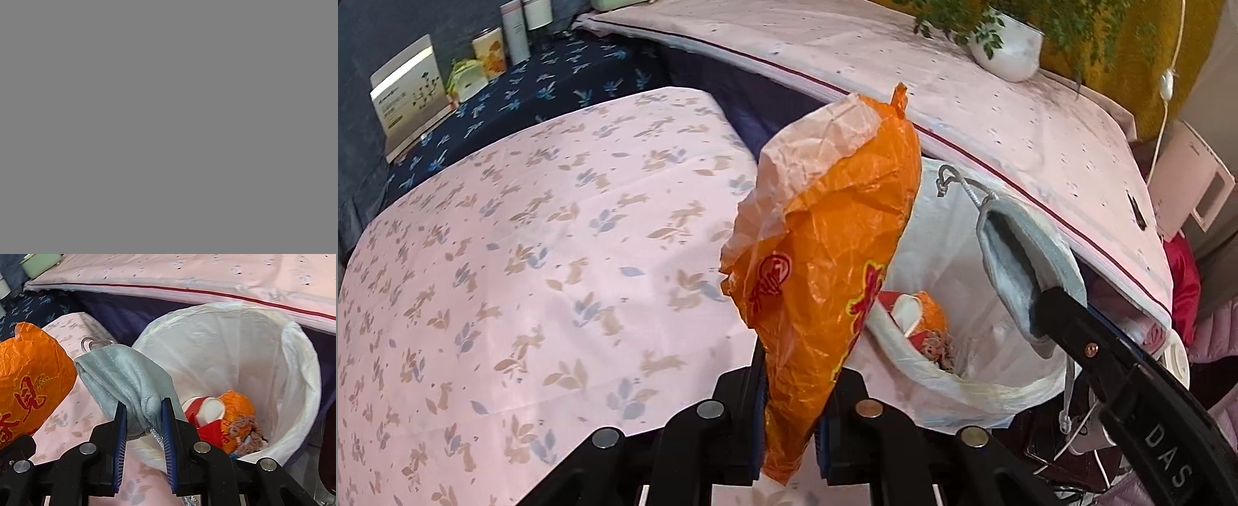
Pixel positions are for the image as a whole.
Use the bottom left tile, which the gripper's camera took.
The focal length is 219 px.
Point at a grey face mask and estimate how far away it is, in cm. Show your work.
Pixel: (126, 377)
Edges: (101, 408), (162, 368)
Size in pixels = √((162 − 101)² + (408 − 368)²) = 73 px
Physical size ≈ 4.7 cm
Distance = focal length × physical size ÷ size in pixels = 219 × 4.7 ÷ 73 = 14.1 cm
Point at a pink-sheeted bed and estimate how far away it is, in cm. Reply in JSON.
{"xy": [249, 257], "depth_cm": 35.9}
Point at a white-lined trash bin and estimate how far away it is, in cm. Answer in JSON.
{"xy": [298, 363], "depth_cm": 21.2}
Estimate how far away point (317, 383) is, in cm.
16.6
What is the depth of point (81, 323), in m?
0.48
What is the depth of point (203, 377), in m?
0.40
